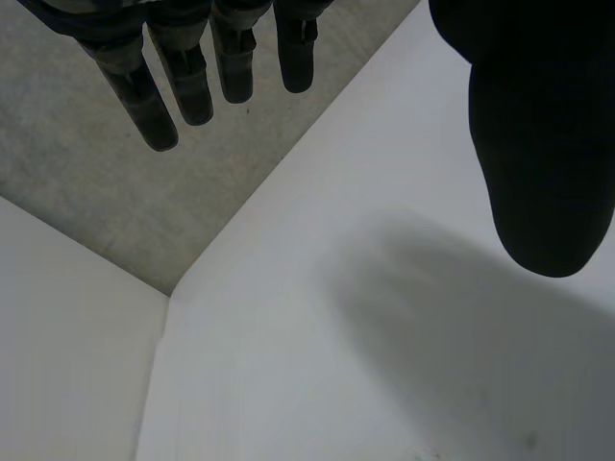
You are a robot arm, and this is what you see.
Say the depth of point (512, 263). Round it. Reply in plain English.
7 in.
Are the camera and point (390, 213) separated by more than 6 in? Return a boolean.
True
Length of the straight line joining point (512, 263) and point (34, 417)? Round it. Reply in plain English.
It comes to 17 in.
